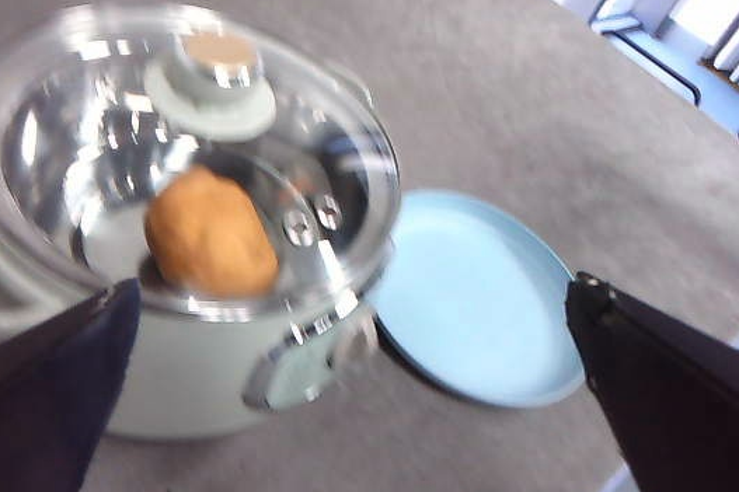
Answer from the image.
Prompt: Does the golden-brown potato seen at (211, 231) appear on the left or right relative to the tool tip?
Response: That's left.

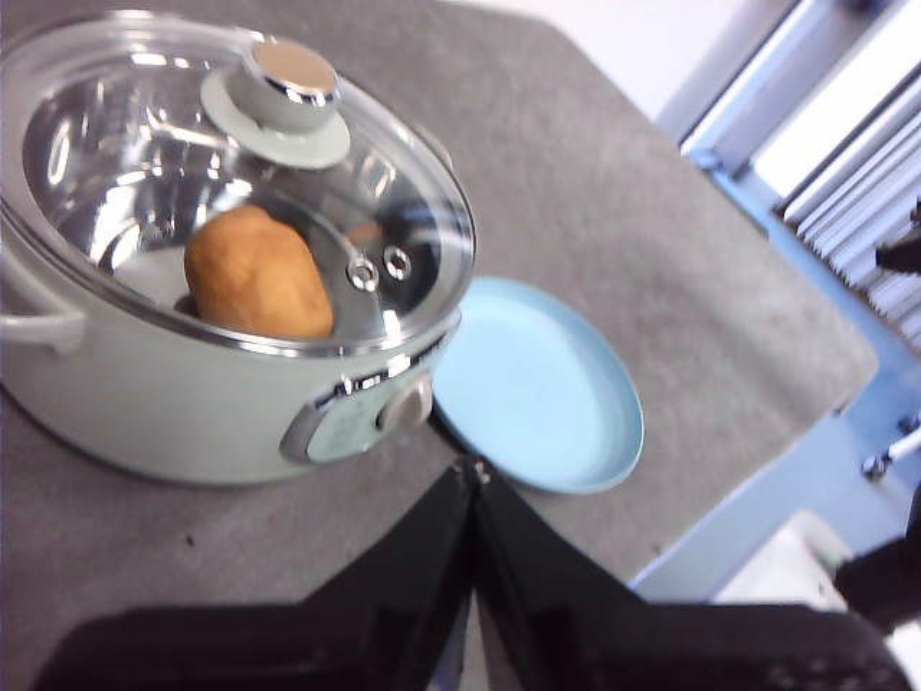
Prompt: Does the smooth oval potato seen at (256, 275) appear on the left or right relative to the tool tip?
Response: That's left.

